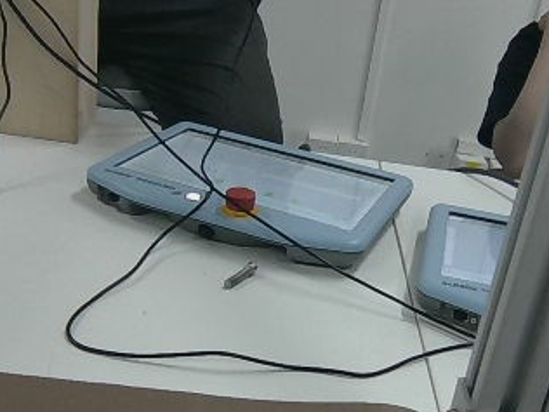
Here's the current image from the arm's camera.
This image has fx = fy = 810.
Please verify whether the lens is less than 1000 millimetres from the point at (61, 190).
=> yes
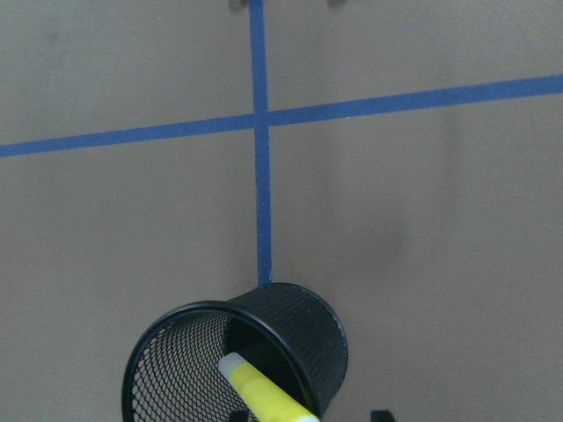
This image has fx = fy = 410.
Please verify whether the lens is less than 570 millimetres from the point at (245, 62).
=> yes
